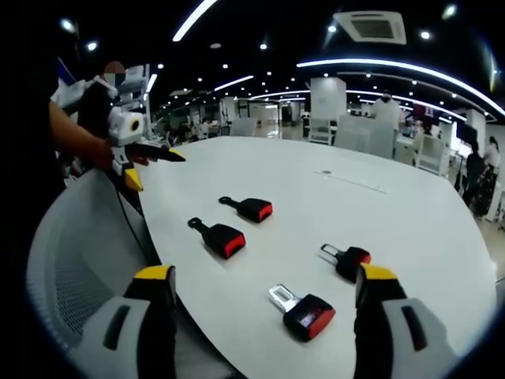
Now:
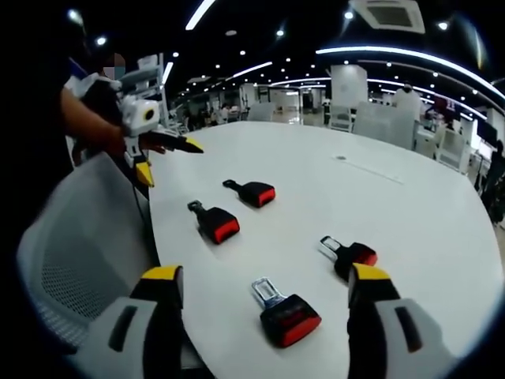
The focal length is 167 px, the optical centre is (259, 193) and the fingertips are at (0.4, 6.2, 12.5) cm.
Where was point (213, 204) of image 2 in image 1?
[215, 220]
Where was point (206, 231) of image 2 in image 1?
[213, 248]
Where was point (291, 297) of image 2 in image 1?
[307, 296]
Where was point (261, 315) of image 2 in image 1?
[282, 315]
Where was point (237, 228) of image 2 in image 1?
[244, 243]
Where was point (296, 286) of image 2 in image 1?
[306, 288]
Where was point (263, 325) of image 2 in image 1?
[285, 324]
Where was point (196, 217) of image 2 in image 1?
[200, 234]
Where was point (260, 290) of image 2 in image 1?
[277, 294]
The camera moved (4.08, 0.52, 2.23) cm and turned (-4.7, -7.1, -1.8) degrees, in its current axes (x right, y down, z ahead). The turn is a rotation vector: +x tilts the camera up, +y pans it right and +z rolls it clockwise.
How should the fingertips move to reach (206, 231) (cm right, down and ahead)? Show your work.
Match in image 1: (213, 248)
Lens distortion: small
With the camera's turn undone = (213, 248) rotated by (4.7, 7.1, 1.8) degrees = (234, 231)
Disparity in x = 234 - 206 = 28 px
Pixels from centre = 234 - 259 = -25 px
Depth = (focal length * move right - pixels from centre * move ahead) / disparity = (167 * 4.08 - (-25) * 2.23) / 28 = (681.36 - (-55.75)) / 28 = 737.11 / 28 = 26.3 cm
Right of the camera ≈ -8.8 cm
Down from the camera ≈ 6.4 cm
Offset = (right, down, depth) - fingertips = (-8.8, 6.4, 26.3) - (0.4, 6.2, 12.5) = (-9.2, 0.2, 13.8) cm
Between the fingers? no
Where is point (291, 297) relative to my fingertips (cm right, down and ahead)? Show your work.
Match in image 1: (307, 296)
Lens distortion: too large to triangulate
Depth ≈ 14.6 cm
Right of the camera ≈ 3.4 cm
Down from the camera ≈ 10.8 cm
Offset = (right, down, depth) - fingertips = (3.4, 10.8, 14.6) - (0.4, 6.2, 12.5) = (3.0, 4.6, 2.1) cm
Between the fingers? no
